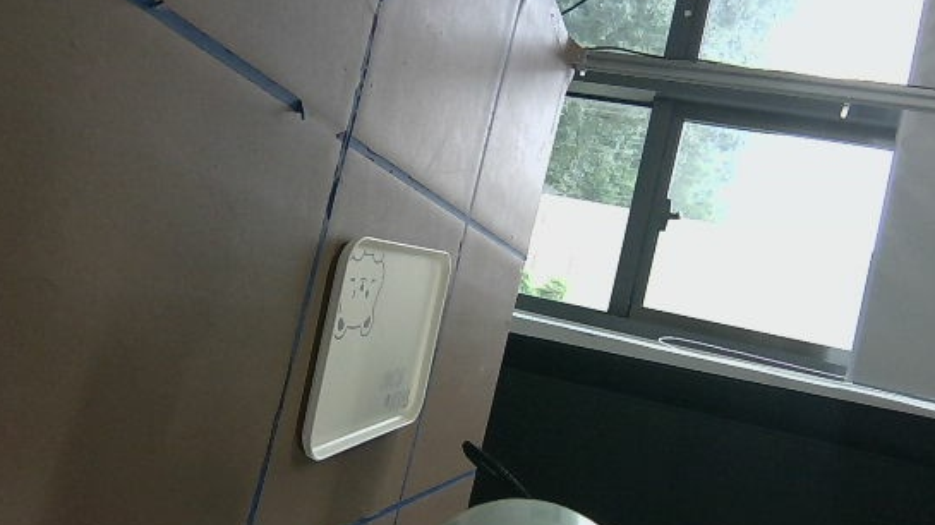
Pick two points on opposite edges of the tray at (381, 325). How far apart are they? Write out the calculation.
Physical span ≈ 22.4 cm
Opposite edges: (356, 445), (398, 243)
Span in the image = √((398 − 356)² + (445 − 243)²) = 206 px
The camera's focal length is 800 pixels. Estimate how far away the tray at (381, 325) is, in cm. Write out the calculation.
Distance = focal length × physical span ÷ span in the image = 800 × 22.4 ÷ 206 = 87.0 cm
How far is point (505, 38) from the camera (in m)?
1.088
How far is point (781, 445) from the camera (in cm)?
206.8
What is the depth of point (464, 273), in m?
1.130
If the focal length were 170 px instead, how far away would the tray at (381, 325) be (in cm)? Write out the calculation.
Distance = focal length × physical span ÷ span in the image = 170 × 22.4 ÷ 206 = 18.5 cm
